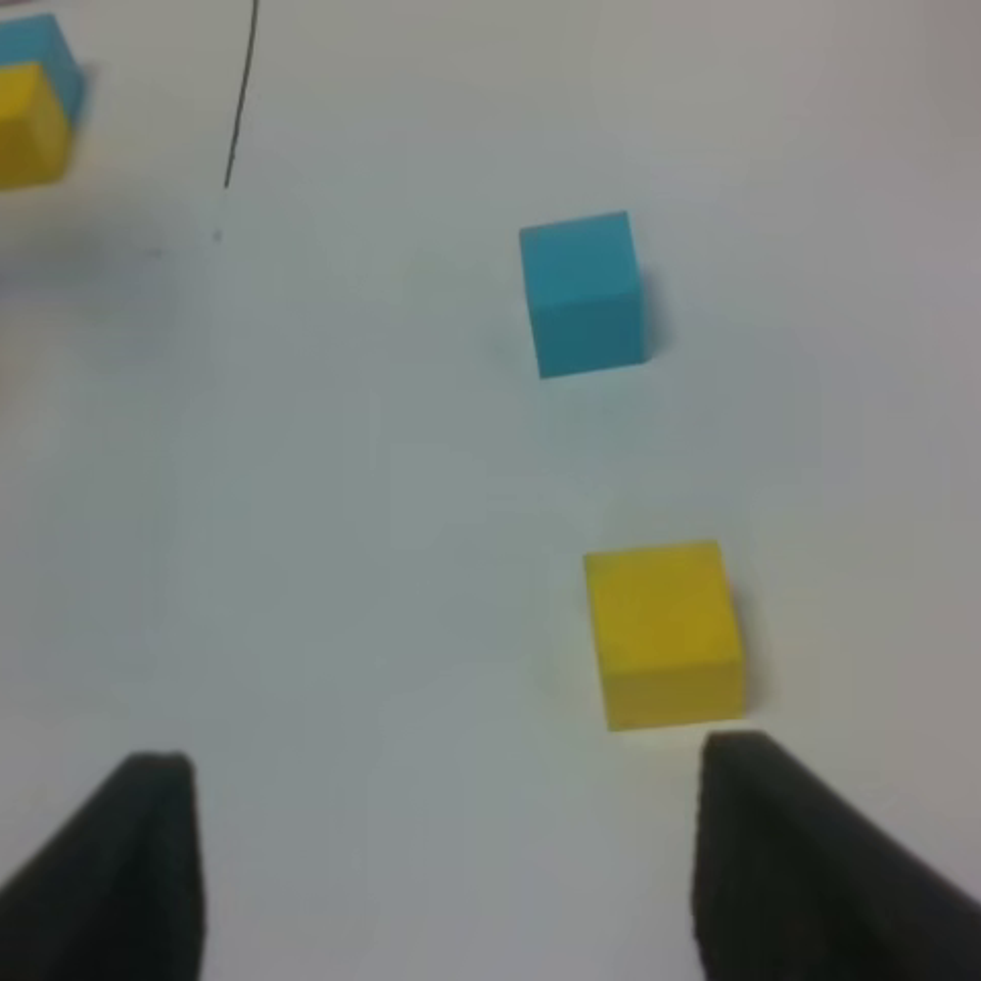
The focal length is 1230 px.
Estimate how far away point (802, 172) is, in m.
0.50
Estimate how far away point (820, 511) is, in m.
0.40
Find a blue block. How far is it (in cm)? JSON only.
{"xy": [585, 293], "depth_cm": 43.1}
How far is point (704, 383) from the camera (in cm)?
44.3
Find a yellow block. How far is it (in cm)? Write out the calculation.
Location: (661, 636)
Endpoints: (657, 547), (678, 723)
Size in pixels = sqrt((678 - 657)^2 + (723 - 547)^2) = 177 px
Actual size: about 5.3 cm
Depth = focal length * actual size / size in pixels = 1230 * 5.3 / 177 = 36.8 cm
